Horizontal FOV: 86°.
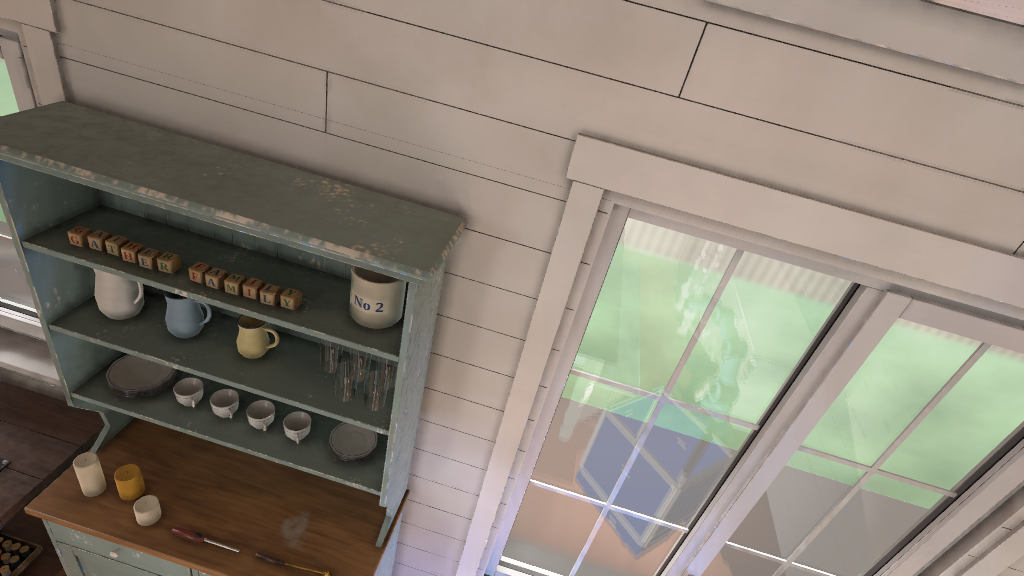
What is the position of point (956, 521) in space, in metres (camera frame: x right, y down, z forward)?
(1.364, 0.716, 1.677)

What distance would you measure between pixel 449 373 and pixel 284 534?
79.1 cm

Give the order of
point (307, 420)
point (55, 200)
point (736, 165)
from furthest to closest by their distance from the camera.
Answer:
point (307, 420) > point (55, 200) > point (736, 165)

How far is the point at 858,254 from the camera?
1274 millimetres

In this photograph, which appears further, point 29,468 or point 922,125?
point 29,468

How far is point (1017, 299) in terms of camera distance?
1255 millimetres

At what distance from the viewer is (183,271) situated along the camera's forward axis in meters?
1.460

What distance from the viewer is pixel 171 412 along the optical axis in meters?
1.748

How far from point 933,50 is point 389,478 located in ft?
5.438

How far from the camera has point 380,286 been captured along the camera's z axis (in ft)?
4.439

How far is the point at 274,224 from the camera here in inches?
47.25

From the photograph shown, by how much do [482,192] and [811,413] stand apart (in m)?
1.133

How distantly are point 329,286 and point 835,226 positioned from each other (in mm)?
1296

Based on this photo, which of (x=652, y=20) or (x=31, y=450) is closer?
(x=652, y=20)

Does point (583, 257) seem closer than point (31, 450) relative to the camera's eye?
Yes

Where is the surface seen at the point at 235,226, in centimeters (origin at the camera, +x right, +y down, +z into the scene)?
(-62.5, -13.9, 123.5)

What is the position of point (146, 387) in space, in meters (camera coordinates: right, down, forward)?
(-1.169, 0.318, 1.747)

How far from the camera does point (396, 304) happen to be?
1.420 meters

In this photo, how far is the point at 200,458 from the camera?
1.987m

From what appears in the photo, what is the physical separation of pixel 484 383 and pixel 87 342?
4.162 ft

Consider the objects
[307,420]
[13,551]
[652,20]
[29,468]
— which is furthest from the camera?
[13,551]

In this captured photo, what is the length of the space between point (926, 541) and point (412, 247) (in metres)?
1.863

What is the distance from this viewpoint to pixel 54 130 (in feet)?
4.372
